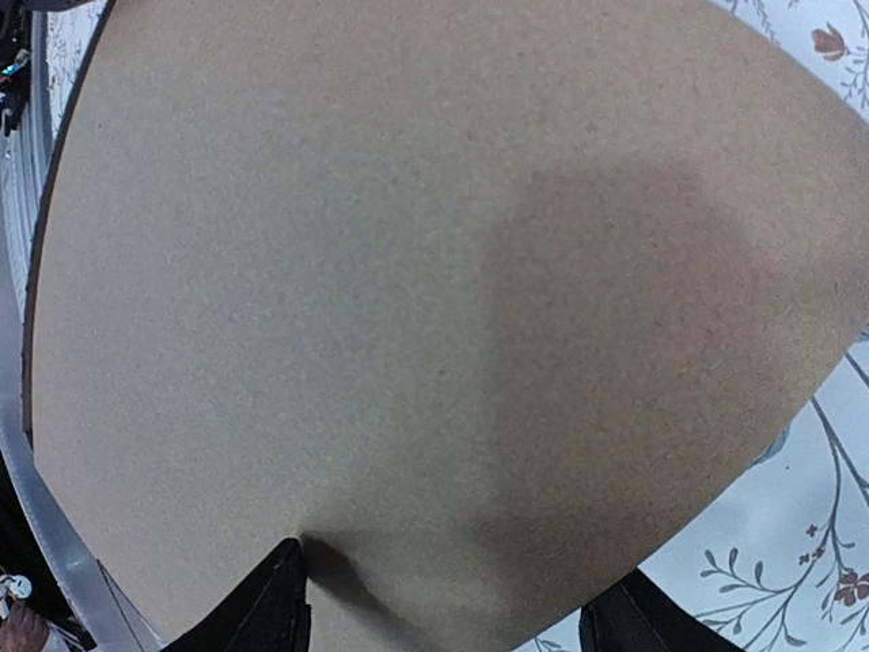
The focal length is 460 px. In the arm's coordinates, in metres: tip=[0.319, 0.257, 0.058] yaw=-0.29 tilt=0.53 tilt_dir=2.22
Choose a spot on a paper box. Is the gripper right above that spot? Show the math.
Paper box: at (409, 272)
Where the gripper would land: (442, 562)
Offset right in the image ≈ 0.000 m
Offset up in the image ≈ 0.063 m
Image right, in the arm's axes = (cos(yaw), sin(yaw)) = (cos(-0.29), sin(-0.29)) = (0.958, -0.286)
Image up, in the arm's axes = (-sin(yaw), cos(yaw)) = (0.286, 0.958)
Move = offset right × image right + offset up × image up = 0.000 × (0.958, -0.286) + 0.063 × (0.286, 0.958) = (0.018, 0.060) m
New position = tip + move = (0.319, 0.257) + (0.018, 0.060) = (0.337, 0.317) m
Distance to move = √(0.018² + 0.060²) = 0.063 m
Lined up (within 0.02 m)? 0.063 ≥ 0.02, so no
